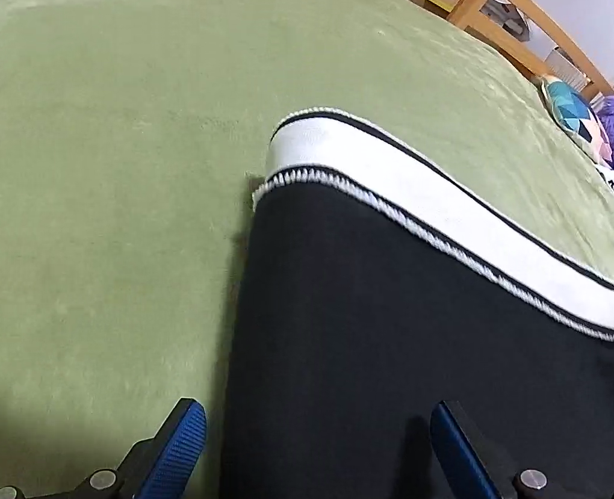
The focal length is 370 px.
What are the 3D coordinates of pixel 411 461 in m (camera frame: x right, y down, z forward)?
(0.034, 0.067, 0.101)

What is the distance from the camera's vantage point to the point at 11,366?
0.270 ft

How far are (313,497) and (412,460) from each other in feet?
0.12

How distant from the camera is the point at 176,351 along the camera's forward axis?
109 mm

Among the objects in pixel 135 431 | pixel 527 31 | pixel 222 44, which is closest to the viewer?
pixel 135 431

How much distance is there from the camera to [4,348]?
0.08 meters

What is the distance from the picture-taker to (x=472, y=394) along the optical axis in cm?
13.2

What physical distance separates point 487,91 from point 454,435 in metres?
0.63

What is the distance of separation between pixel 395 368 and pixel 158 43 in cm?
25.9

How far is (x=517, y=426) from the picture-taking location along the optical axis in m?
0.13

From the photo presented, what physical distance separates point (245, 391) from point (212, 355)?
18 mm

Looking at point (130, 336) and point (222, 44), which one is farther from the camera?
point (222, 44)

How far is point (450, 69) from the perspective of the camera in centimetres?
51.7

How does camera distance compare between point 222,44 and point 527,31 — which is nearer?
point 222,44

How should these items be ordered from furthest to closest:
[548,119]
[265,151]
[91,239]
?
1. [548,119]
2. [265,151]
3. [91,239]

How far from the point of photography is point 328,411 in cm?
10.1

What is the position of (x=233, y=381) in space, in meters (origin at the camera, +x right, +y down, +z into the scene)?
(-0.022, 0.039, 0.105)

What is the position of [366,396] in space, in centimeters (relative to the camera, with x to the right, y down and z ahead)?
(1.9, 4.6, 10.9)

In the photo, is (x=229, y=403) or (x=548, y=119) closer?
(x=229, y=403)

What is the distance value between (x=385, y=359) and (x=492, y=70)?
868mm

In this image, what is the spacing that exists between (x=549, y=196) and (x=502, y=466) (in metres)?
0.42

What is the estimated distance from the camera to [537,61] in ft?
3.17

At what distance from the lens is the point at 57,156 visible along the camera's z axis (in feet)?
0.44
